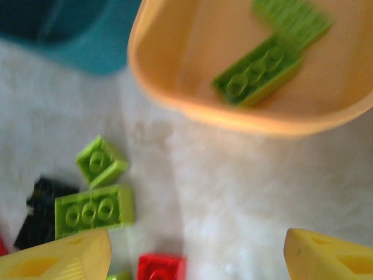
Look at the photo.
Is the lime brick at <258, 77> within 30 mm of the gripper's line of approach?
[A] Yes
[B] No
B
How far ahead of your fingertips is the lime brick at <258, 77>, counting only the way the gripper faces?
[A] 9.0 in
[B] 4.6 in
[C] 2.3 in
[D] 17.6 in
B
